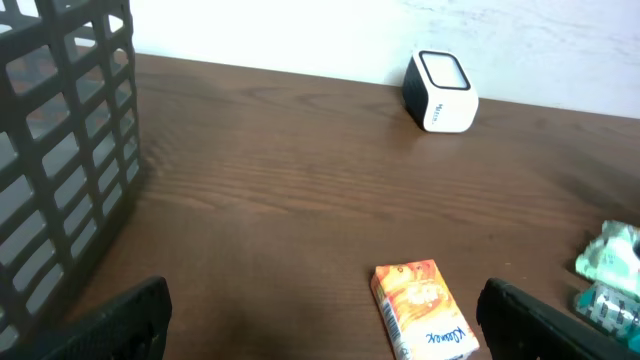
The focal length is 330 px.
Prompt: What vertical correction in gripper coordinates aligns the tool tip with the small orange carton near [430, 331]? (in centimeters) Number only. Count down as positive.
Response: +12.4

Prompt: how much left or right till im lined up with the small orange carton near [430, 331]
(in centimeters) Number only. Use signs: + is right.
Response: +7.7

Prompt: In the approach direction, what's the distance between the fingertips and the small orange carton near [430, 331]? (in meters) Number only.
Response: 0.087

